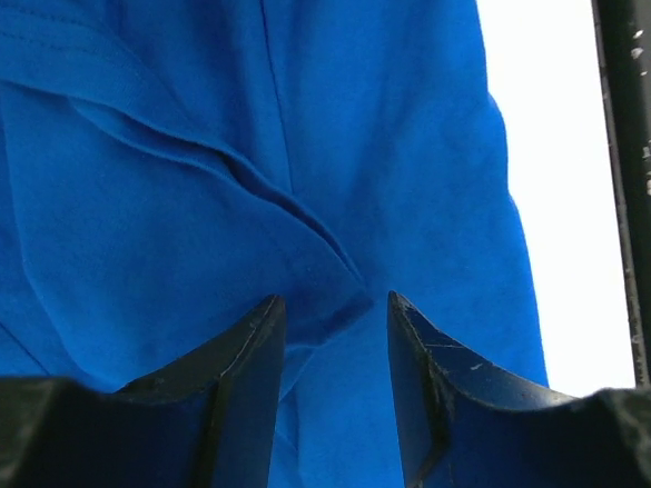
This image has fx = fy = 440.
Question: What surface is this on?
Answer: The fabric is lying on a flat white surface.

Question: dist the black rail at (x=638, y=149) to point (x=304, y=9)? I need it in mm.
Answer: Roughly 120 mm.

Question: Need depth of the black rail at (x=638, y=149) from the camera. I need it in mm.
Answer: Roughly 145 mm.

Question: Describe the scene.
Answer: A piece of blue fabric with folds and seams lies on a white surface and fills most of the view. Two dark gripper fingers reach in from the bottom, and a dark rail runs along the right edge.

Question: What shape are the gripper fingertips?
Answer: Narrow and tapered

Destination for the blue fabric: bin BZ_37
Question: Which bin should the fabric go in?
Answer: The fabric should go in bin BZ_37.

